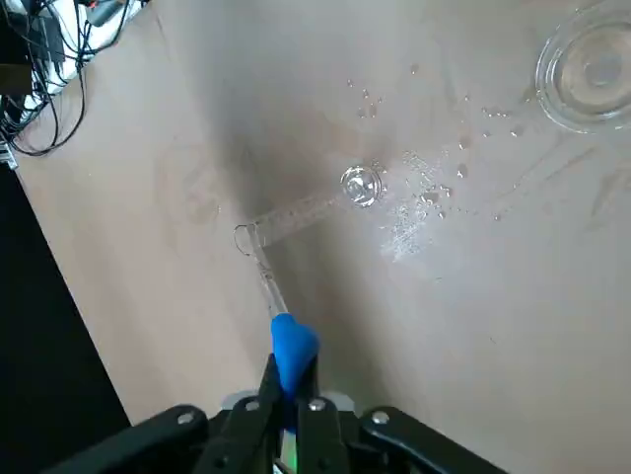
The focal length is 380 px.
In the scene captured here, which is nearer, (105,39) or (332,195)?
(332,195)

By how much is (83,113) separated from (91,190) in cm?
18.8

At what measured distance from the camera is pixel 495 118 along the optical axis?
0.419 meters

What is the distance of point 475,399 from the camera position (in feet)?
1.779

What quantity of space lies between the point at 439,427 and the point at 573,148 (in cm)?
44.2

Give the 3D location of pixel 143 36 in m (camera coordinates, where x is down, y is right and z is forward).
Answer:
(-0.362, -0.309, 0.676)

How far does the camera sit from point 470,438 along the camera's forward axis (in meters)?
0.567

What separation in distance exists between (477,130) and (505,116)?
0.031 metres

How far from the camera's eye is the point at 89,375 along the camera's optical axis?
4.040 feet

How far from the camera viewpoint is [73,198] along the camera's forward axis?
1007mm

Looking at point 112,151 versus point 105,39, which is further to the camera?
point 112,151

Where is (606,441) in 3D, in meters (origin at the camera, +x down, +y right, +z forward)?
(0.248, 0.354, 0.464)

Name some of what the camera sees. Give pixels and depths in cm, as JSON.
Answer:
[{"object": "blue bulb", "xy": [294, 345], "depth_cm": 13.9}]

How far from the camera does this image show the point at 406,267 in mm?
537

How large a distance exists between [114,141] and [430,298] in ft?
2.383

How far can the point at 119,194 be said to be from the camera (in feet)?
2.875

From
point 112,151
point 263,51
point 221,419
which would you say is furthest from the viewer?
point 112,151

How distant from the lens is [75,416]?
1.180 meters
